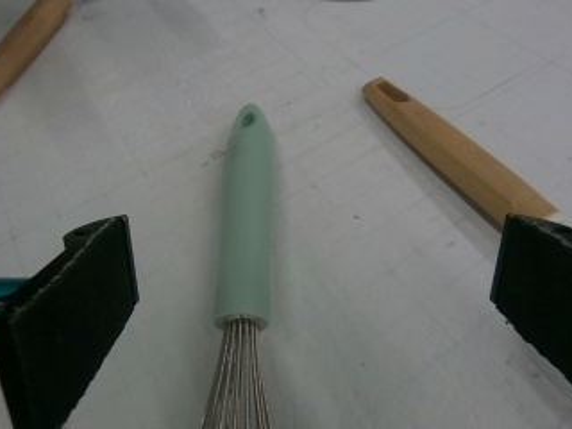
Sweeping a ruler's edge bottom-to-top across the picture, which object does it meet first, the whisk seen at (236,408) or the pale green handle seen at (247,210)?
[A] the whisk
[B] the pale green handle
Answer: [A]
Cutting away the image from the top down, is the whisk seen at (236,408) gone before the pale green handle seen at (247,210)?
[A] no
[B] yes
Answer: [A]
